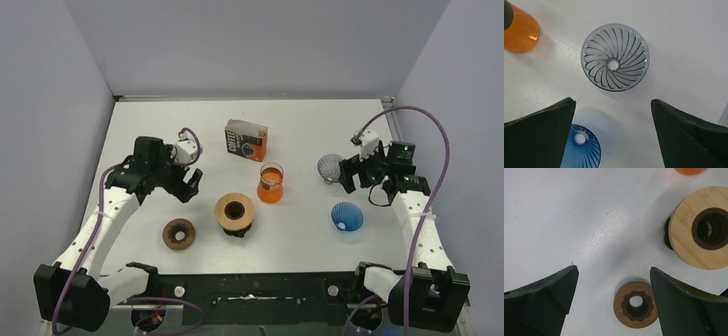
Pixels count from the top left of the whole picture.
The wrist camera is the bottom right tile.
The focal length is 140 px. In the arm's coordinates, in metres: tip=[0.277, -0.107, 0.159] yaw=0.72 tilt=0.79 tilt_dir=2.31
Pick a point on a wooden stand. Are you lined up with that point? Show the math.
Wooden stand: pixel (686, 234)
Spot straight below the gripper: (618, 253)
Gap right in the image ≈ 0.102 m
Gap up in the image ≈ 0.038 m
Image right, in the arm's axes = (cos(yaw), sin(yaw)) = (cos(0.72), sin(0.72)) = (0.752, 0.659)
Image up, in the arm's axes = (-sin(yaw), cos(yaw)) = (-0.659, 0.752)
Move = gap right × image right + gap up × image up = 0.102 × (0.752, 0.659) + 0.038 × (-0.659, 0.752) = (0.052, 0.096) m
Goal = tip + move = (0.277, -0.107) + (0.052, 0.096) = (0.329, -0.011) m
Distance to move = √(0.052² + 0.096²) = 0.109 m
Lined up (within 0.02 m)? 0.109 ≥ 0.02, so no
